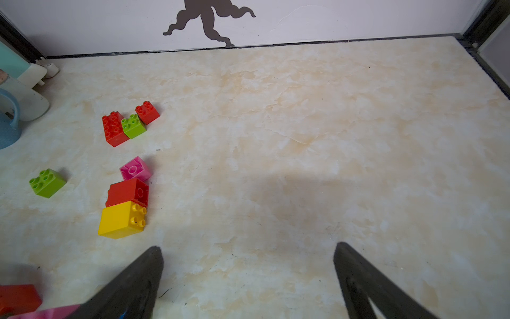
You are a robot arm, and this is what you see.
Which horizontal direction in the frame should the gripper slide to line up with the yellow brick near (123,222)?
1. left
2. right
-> 1
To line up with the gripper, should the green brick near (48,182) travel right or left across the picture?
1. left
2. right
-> 2
